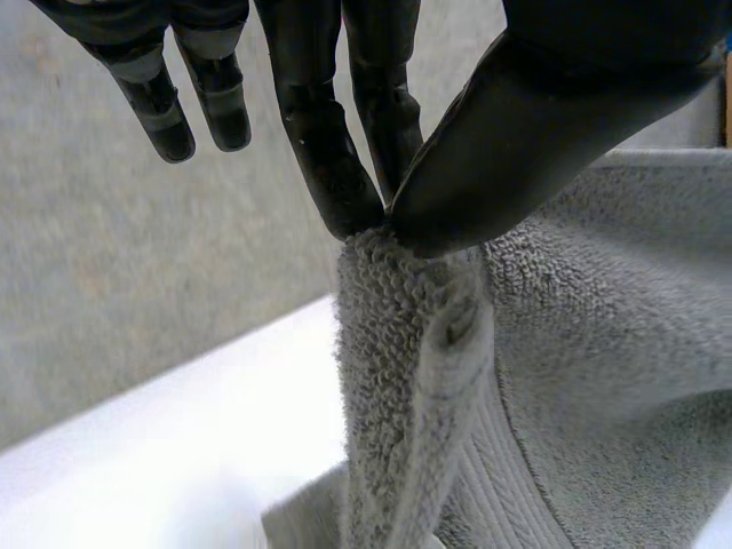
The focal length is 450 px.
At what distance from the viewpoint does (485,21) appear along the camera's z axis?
31.03 inches

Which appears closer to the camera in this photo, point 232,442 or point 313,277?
point 232,442

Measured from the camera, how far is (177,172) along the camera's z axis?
0.58 meters

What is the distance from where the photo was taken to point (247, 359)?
577 mm

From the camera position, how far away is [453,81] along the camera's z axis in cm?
77.5

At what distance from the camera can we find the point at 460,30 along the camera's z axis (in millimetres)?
766

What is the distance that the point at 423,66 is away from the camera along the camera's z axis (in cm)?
74.2

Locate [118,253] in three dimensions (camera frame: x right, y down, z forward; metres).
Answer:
(-0.314, -0.032, 0.564)

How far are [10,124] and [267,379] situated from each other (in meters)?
0.40

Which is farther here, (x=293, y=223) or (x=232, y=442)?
(x=293, y=223)

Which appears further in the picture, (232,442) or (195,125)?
(195,125)

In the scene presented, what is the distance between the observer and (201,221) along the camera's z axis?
1.995 feet

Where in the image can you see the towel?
[422, 343]

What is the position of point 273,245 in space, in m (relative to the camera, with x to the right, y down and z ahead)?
(-0.138, -0.049, 0.664)

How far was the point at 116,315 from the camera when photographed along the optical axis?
574 mm

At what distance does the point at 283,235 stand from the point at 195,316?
170mm

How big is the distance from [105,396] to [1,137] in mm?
329

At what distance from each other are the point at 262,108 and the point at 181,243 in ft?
0.71
